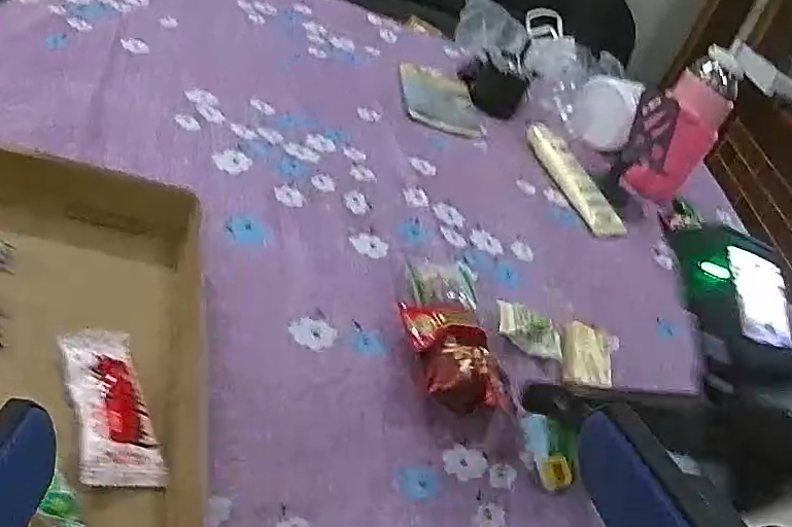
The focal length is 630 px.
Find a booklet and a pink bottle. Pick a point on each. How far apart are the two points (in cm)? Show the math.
Booklet: at (442, 100), depth ≈ 62.5 cm
Pink bottle: at (684, 141), depth ≈ 57.8 cm
Offset across the image ≈ 25.9 cm
Depth offset = 62.5 − 57.8 = 4.7 cm
Straight-line distance = √(offset across the image² + depth offset²) = √(25.9² + 4.7²) = 26.3 cm
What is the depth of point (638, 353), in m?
0.425
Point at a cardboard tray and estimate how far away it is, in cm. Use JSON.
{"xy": [184, 295], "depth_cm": 31.2}
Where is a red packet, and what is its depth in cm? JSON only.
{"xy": [457, 362], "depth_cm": 32.9}
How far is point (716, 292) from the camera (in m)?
0.221
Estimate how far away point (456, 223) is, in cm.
47.0
